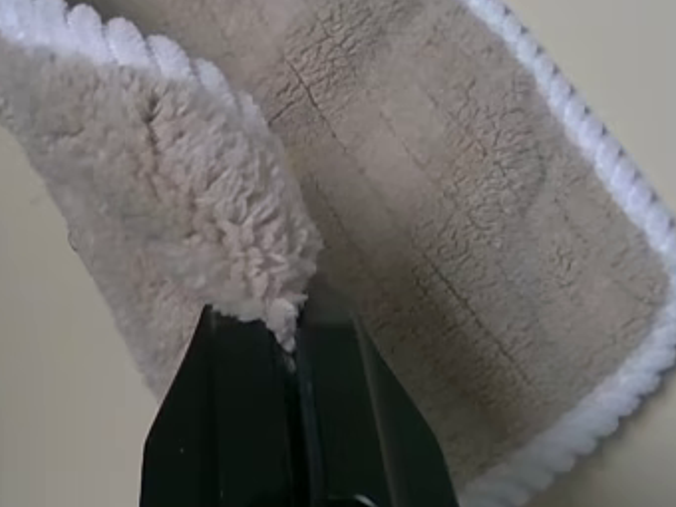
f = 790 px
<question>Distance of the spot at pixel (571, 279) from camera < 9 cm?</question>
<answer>No.</answer>
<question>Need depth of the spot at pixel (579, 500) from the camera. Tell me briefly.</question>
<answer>Looks like 17.8 cm.</answer>
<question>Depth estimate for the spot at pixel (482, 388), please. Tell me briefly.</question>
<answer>Depth: 18.2 cm.</answer>
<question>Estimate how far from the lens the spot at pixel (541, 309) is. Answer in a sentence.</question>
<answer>The depth is 18.5 cm.</answer>
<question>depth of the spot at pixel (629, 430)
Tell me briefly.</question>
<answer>About 18.0 cm.</answer>
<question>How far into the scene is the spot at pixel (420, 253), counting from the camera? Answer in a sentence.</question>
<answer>The spot at pixel (420, 253) sits about 18.8 cm away.</answer>
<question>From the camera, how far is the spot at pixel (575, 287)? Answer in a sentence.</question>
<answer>It's about 18.5 cm away.</answer>
